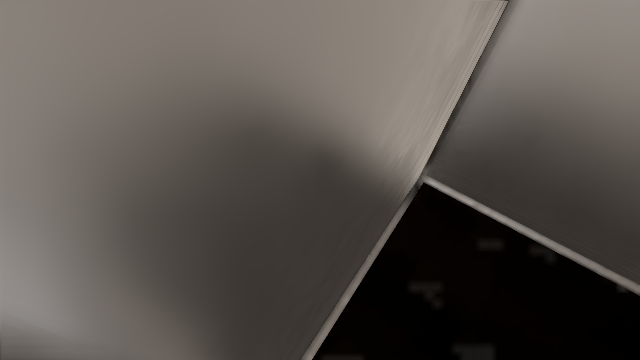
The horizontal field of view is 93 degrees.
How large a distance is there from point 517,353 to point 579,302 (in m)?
0.301

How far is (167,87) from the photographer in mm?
77

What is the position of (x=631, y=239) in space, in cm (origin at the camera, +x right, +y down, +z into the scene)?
(93.7, 17.9, 91.2)

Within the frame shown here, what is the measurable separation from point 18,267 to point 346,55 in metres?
0.142

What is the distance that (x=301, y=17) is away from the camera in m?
0.108

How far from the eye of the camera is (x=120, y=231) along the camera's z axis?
8.7cm

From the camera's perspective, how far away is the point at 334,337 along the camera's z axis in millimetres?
844

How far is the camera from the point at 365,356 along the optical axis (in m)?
0.820

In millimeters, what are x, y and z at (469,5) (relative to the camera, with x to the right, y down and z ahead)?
(173, -201, 350)

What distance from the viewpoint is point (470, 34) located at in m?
0.469

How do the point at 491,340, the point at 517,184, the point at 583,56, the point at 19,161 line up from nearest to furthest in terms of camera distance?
the point at 19,161
the point at 583,56
the point at 491,340
the point at 517,184

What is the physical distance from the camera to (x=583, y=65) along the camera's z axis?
0.725 meters

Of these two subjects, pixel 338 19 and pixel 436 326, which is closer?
pixel 338 19

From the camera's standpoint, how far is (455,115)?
989 millimetres

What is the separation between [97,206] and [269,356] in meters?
0.386

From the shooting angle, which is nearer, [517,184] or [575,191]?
[575,191]

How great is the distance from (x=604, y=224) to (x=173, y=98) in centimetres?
125.8

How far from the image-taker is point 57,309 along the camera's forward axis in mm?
82

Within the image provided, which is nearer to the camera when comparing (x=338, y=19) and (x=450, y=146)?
(x=338, y=19)

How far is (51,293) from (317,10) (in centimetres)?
12.1

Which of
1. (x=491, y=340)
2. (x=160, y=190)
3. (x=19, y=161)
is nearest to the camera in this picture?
(x=19, y=161)

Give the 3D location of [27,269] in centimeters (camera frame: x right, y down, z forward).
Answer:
(-6.8, 2.1, 7.0)

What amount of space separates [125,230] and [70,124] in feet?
0.123
